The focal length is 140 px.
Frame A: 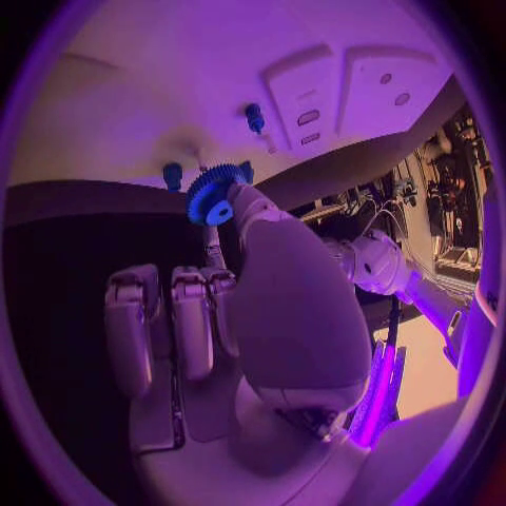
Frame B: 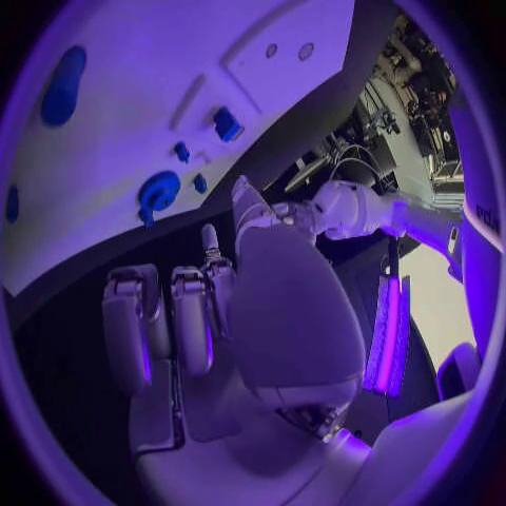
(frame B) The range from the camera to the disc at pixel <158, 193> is 158mm.
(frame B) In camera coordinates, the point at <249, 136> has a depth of 204mm.
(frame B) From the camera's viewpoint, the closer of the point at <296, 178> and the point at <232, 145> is the point at <232, 145>.
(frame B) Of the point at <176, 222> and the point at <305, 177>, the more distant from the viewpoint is the point at <305, 177>.
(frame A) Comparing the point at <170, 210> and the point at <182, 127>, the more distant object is the point at <170, 210>.
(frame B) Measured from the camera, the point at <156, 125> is 92mm away.
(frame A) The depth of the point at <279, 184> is 299mm.
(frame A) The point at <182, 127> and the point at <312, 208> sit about 1636mm from each other.
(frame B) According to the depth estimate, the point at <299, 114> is 224mm from the camera.
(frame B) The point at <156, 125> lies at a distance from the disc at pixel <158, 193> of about 80mm.
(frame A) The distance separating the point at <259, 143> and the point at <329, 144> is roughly 113mm.
